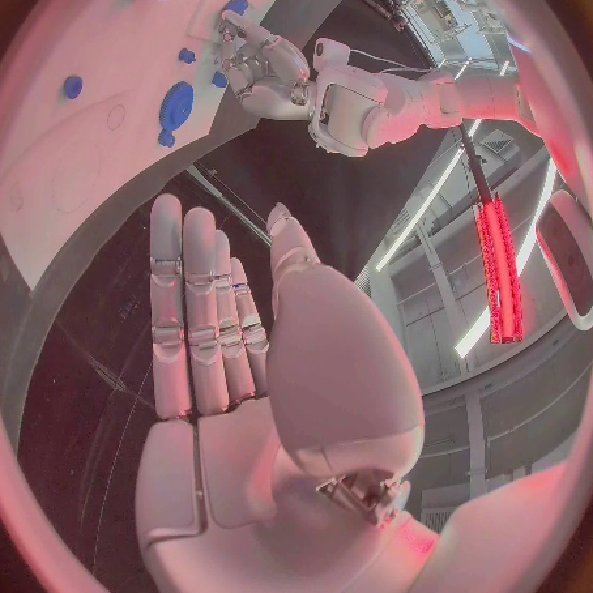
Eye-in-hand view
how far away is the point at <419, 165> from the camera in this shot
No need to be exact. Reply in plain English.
The point at <419, 165> appears at a camera distance of 42 inches.
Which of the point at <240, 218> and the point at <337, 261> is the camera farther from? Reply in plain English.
Between the point at <240, 218> and the point at <337, 261>, the greater distance from the camera belongs to the point at <337, 261>.
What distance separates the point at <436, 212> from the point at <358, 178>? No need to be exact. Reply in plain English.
The real-world distance between the point at <436, 212> and the point at <358, 178> is approximately 105 inches.
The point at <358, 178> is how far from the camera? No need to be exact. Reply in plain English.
The picture puts the point at <358, 178> at a depth of 43 inches.
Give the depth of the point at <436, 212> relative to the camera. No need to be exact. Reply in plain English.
The distance between the camera and the point at <436, 212> comes out to 100 inches.
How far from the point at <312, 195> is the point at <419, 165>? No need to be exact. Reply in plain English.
Straight-line distance, the point at <419, 165> to the point at <312, 195>: 36 inches.
